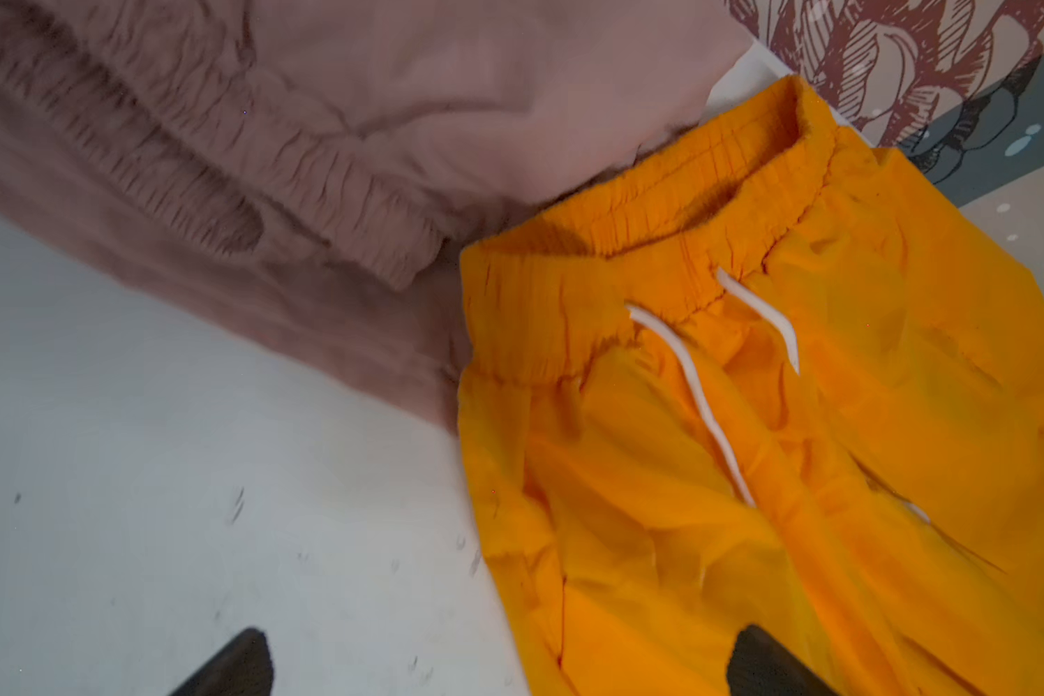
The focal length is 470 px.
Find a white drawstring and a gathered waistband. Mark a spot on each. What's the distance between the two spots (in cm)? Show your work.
White drawstring: at (643, 316), depth ≈ 22.0 cm
Gathered waistband: at (638, 241), depth ≈ 23.7 cm
Difference in the image plane ≈ 3.8 cm
Depth difference = 23.7 - 22.0 = 1.7 cm
Total distance = √(difference in the image plane² + depth difference²) = √(3.8² + 1.7²) = 4.2 cm
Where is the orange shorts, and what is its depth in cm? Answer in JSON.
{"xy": [964, 616], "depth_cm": 26.5}
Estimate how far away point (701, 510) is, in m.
0.184
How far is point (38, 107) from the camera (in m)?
0.148
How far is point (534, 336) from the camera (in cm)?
18.6
